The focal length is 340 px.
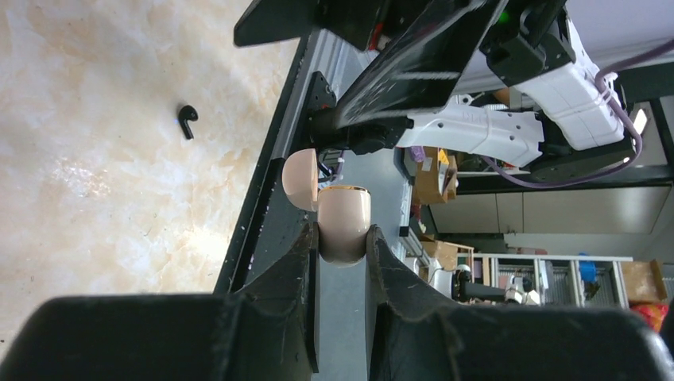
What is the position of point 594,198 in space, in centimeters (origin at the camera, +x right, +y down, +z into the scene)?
(299.0, 9.8, 402.7)

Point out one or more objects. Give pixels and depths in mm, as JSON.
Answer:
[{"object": "beige earbud case", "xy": [343, 223], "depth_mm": 134}, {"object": "black earbud", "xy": [183, 119], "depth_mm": 318}]

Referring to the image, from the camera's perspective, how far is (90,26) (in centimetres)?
25.3

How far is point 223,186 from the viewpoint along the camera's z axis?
1.200 feet

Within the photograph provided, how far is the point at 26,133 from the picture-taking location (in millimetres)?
216

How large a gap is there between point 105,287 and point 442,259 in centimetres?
276.6

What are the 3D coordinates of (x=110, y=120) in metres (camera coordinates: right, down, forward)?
(-0.179, -0.054, 0.263)

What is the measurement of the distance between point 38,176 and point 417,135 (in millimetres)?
381

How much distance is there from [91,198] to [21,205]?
0.040 metres

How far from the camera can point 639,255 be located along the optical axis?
395.1 cm

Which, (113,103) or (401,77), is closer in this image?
(401,77)

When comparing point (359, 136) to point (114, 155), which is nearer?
point (114, 155)

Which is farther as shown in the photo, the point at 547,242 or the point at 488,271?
the point at 547,242

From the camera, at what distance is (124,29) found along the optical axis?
0.904 ft

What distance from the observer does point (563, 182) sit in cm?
48.9

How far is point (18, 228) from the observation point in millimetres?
210

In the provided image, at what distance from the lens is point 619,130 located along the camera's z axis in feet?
1.291

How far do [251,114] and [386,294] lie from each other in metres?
0.374
